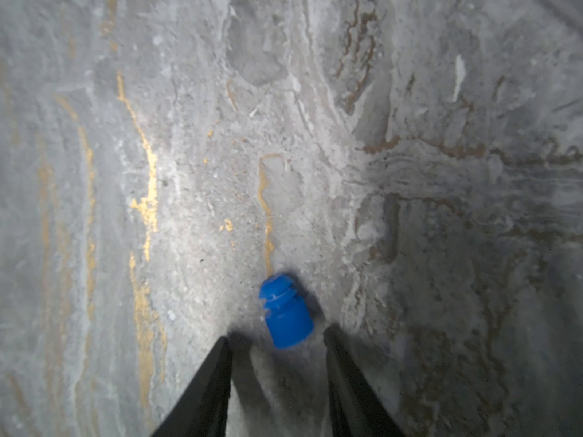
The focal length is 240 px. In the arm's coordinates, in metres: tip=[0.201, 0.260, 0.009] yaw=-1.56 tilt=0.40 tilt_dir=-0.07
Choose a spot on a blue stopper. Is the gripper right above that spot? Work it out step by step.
Blue stopper: pixel (288, 319)
Where the gripper would land: (282, 349)
Error right in the picture ≈ 0.001 m
Error up in the picture ≈ 0.016 m
Picture right, in the arm's axes = (cos(yaw), sin(yaw)) = (cos(-1.56), sin(-1.56)) = (0.011, -1.000)
Picture up, in the arm's axes = (-sin(yaw), cos(yaw)) = (1.000, 0.011)
Move = error right × picture right + error up × picture up = 0.001 × (0.011, -1.000) + 0.016 × (1.000, 0.011) = (0.016, -0.001) m
New position = tip + move = (0.201, 0.260) + (0.016, -0.001) = (0.217, 0.259) m
Length of the move = √(0.016² + (-0.001)²) = 0.016 m
Lined up (within 0.02 m)? 0.016 < 0.02, so yes
